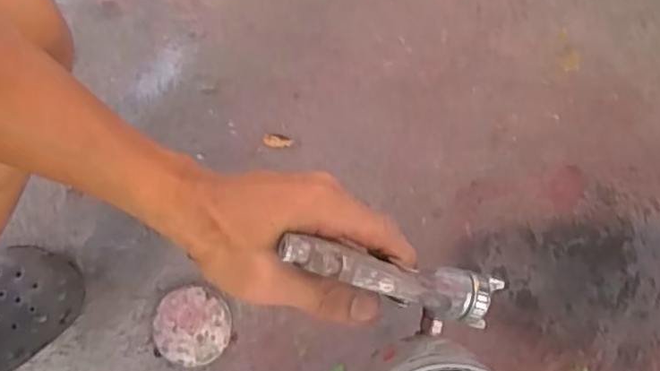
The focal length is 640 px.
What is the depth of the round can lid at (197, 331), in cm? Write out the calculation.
Opposite edges: (192, 284), (192, 368)
Physical span: about 8.4 cm
Apparent span = 368 - 284 = 84 px
Depth = focal length * physical span / apparent span = 640 * 8.4 / 84 = 64.0 cm
